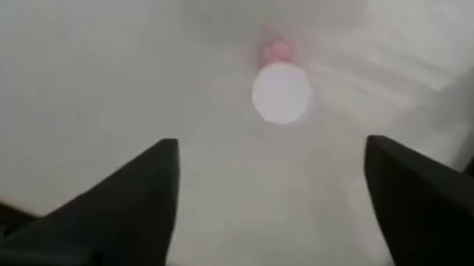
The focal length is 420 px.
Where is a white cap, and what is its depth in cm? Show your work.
Pixel: (281, 90)
Edges: (281, 61), (281, 123)
Span in pixels = 123 − 61 = 62 px
Real span ≈ 2.8 cm
Depth = focal length × real span ÷ span in pixels = 420 × 2.8 ÷ 62 = 19.0 cm
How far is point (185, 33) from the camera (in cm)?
24.6
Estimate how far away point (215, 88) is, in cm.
25.7
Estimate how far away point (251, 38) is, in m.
0.244
